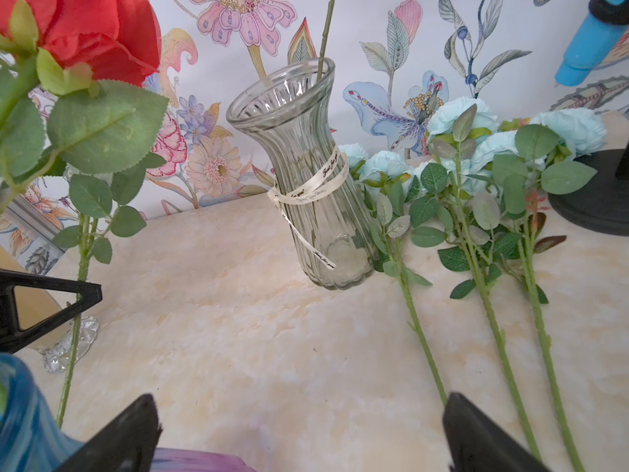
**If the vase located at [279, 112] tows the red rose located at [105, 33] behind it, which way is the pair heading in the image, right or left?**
Right.

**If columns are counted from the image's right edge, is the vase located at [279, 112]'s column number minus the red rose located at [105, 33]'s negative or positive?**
Negative.

